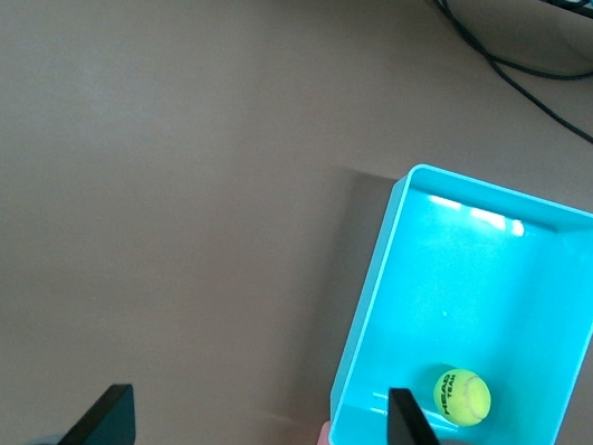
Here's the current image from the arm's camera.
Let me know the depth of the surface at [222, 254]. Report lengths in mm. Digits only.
548
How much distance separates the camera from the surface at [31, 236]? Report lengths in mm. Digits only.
543
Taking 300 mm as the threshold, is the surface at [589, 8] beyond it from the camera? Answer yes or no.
yes
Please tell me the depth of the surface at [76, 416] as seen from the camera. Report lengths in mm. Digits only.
550
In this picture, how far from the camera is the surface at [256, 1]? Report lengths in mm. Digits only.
541
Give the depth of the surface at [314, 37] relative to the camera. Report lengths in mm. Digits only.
543
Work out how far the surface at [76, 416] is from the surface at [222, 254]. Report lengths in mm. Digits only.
289
